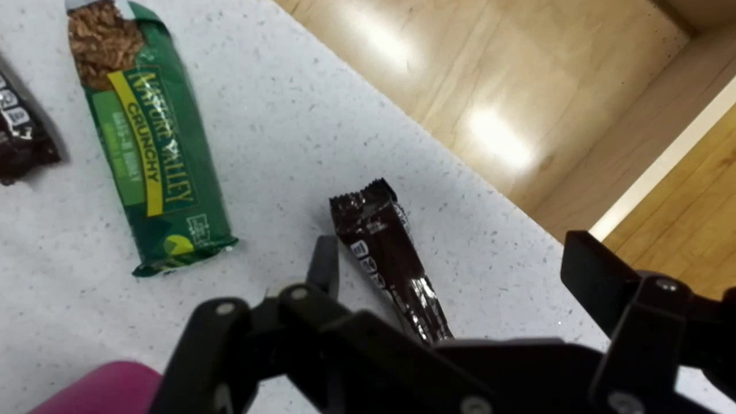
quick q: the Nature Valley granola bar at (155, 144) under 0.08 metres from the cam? no
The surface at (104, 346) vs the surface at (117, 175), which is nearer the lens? the surface at (117, 175)
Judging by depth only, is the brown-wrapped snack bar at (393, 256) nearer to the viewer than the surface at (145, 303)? yes
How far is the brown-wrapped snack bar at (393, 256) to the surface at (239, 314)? ~0.097 metres
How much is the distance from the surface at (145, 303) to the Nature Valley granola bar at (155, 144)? ~0.093 metres
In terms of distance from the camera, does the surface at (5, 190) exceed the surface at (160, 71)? yes
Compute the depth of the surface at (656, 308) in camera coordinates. ~0.097 metres
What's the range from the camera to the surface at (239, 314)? ~0.105 metres
